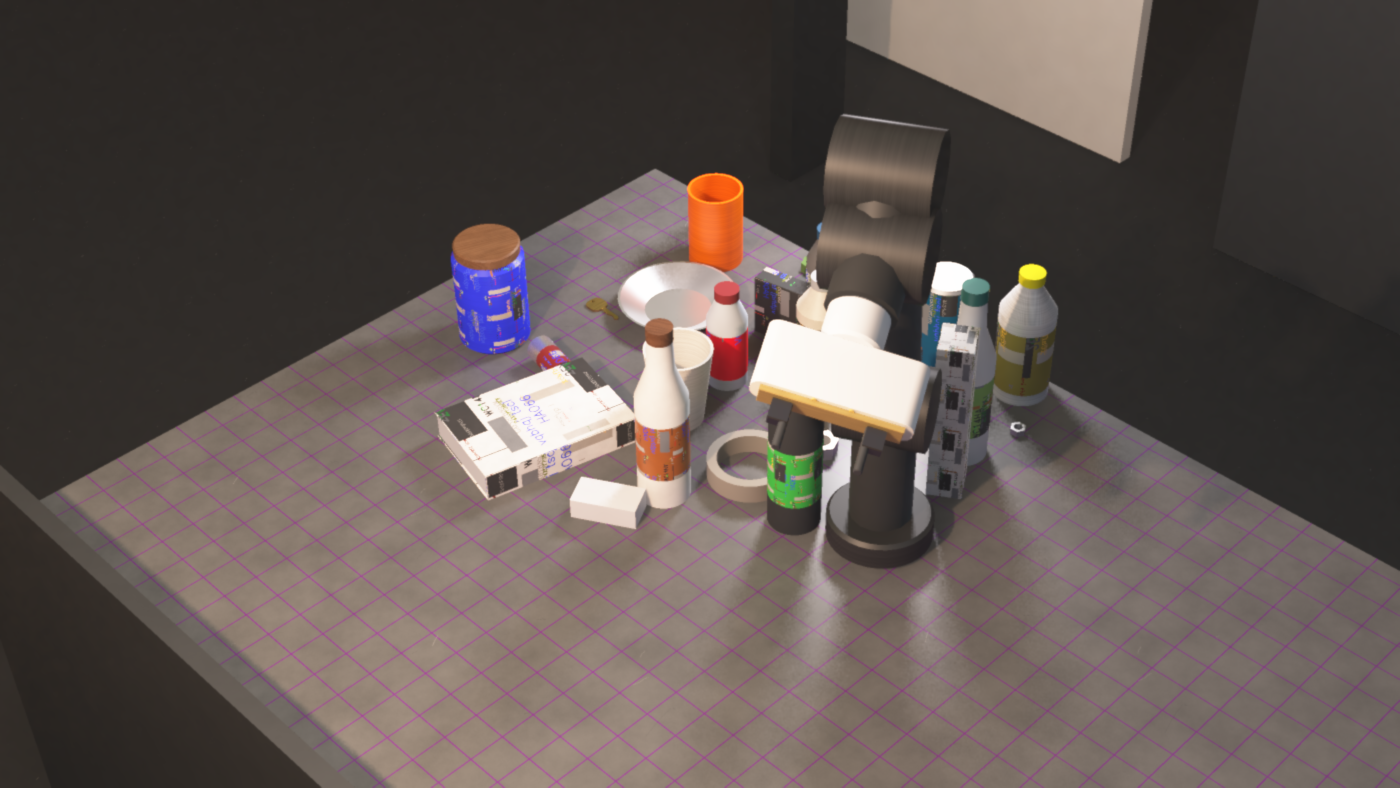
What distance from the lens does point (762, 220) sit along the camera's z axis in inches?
149.24

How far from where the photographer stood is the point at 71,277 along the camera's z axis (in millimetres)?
3672

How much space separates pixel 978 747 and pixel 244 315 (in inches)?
81.37

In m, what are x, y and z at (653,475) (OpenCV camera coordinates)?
(-0.051, 0.090, 2.141)

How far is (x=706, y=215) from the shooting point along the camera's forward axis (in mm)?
2465

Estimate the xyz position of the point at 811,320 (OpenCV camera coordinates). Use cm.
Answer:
(13.0, -8.6, 227.7)

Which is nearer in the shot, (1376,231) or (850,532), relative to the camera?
(850,532)

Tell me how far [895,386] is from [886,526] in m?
0.414

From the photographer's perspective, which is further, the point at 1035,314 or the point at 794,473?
the point at 1035,314

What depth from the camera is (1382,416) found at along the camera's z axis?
10.843ft

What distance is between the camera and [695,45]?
4.334 m

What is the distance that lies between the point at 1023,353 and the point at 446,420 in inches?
26.38

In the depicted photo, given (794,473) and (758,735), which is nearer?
(758,735)

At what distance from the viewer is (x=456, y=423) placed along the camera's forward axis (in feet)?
7.327

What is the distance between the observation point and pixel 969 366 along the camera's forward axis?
2056 mm

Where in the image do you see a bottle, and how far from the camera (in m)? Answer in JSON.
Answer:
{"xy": [662, 422], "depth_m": 2.091}

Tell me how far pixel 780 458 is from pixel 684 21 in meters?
2.527

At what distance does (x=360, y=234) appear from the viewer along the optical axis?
3771 mm
